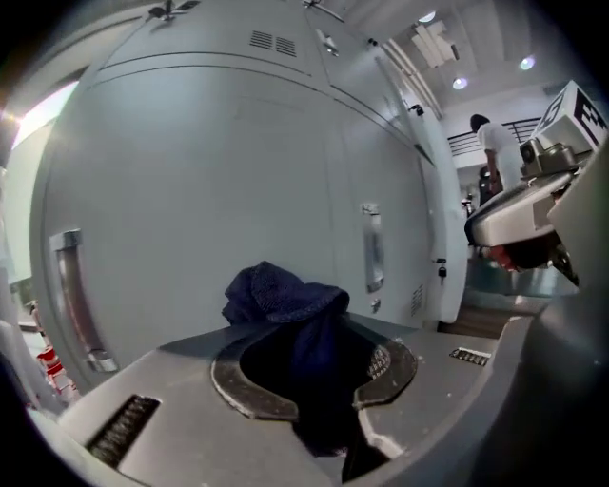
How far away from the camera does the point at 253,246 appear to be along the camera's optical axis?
0.097 metres

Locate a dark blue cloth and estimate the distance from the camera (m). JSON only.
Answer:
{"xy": [285, 295], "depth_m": 0.091}

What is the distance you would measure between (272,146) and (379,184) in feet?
0.485

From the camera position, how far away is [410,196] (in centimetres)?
23.9

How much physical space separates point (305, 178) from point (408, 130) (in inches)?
15.59

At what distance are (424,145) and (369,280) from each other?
1.688 feet

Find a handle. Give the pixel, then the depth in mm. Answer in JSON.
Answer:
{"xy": [374, 246], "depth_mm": 170}

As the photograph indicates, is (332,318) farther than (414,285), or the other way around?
(414,285)

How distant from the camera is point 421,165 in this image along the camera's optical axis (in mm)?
299

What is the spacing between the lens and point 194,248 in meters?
0.078

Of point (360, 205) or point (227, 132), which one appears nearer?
point (227, 132)

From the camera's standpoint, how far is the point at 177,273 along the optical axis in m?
0.071

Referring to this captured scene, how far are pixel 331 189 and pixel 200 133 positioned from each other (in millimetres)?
120

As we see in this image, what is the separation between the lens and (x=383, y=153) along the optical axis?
7.53 inches

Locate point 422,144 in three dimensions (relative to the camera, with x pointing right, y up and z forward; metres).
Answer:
(0.358, 0.308, 0.323)

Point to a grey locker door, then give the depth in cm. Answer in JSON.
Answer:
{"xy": [190, 190], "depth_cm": 7.5}

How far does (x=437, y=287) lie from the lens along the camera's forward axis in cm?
37.6

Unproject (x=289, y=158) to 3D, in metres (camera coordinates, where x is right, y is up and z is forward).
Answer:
(-0.015, 0.071, 0.111)

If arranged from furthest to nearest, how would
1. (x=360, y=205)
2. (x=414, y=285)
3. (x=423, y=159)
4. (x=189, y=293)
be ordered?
(x=423, y=159), (x=414, y=285), (x=360, y=205), (x=189, y=293)

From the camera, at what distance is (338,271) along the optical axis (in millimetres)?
139
